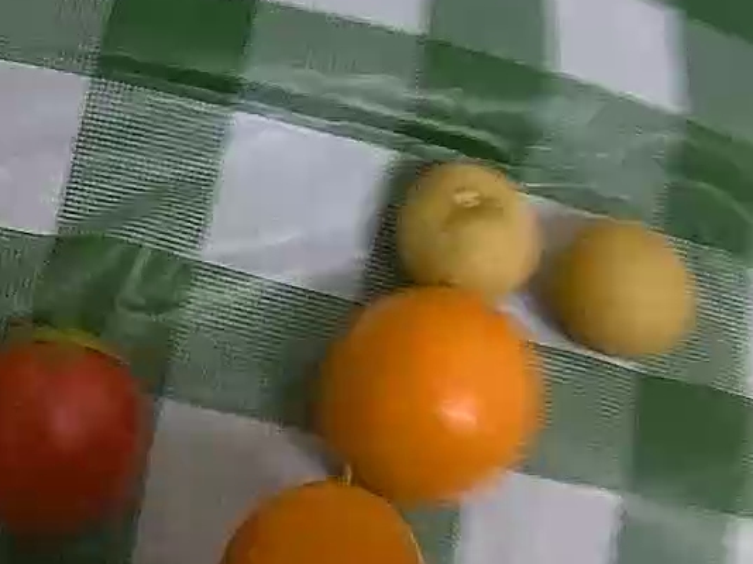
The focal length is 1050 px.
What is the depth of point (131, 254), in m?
0.19
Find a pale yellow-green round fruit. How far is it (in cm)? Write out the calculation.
Position in the image: (461, 226)
Opposite edges: (398, 214), (539, 242)
Size in the image = √((539 - 398)² + (242 - 214)²) = 144 px
Real size ≈ 2.6 cm
Depth = focal length · real size / size in the image = 1050 · 2.6 / 144 = 19.0 cm
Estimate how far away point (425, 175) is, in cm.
18.9
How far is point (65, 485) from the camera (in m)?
0.16
